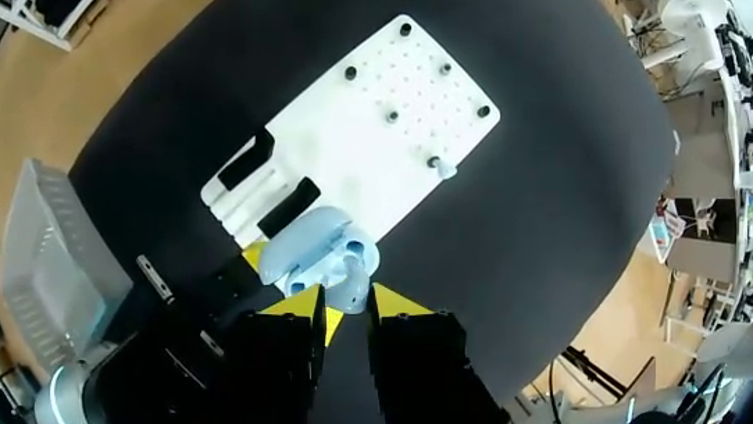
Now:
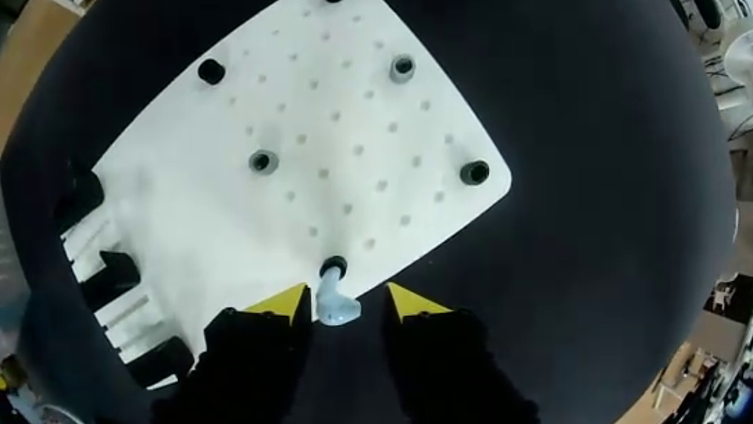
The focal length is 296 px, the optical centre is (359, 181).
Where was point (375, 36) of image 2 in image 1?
[428, 54]
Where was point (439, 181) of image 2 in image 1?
[469, 118]
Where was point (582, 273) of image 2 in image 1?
[548, 160]
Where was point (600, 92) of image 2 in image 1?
[539, 67]
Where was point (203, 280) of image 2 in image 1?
[361, 188]
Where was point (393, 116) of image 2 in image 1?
[444, 91]
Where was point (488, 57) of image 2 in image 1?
[479, 59]
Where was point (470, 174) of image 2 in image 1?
[482, 112]
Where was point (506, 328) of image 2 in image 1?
[516, 190]
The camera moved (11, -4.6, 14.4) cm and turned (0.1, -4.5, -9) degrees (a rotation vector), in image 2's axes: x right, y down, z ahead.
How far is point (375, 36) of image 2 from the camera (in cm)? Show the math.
Same point in image 1: (428, 54)
Lens distortion: too large to triangulate
Depth by eye ≈ 14.2 cm
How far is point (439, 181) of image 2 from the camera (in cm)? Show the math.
Same point in image 1: (469, 118)
Lens distortion: too large to triangulate
Depth by eye ≈ 14.0 cm
